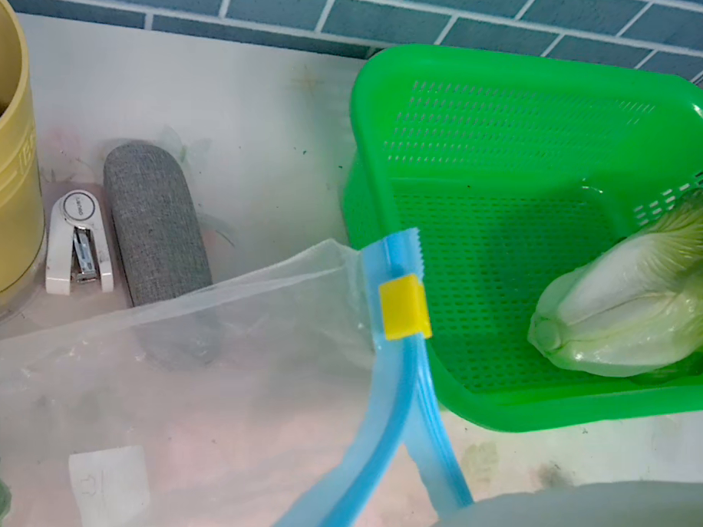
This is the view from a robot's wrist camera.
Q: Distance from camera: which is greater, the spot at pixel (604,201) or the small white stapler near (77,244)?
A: The spot at pixel (604,201).
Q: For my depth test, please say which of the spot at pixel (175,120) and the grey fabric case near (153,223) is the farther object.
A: The spot at pixel (175,120).
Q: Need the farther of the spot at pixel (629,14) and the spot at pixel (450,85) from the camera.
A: The spot at pixel (629,14).
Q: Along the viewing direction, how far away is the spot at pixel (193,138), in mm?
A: 433 millimeters.
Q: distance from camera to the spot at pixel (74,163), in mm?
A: 373 millimeters.
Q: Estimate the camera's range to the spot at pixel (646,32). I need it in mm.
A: 666 millimeters.
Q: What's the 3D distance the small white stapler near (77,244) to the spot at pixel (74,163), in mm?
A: 84 millimeters.
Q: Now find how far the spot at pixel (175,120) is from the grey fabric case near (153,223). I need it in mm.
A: 123 millimeters.
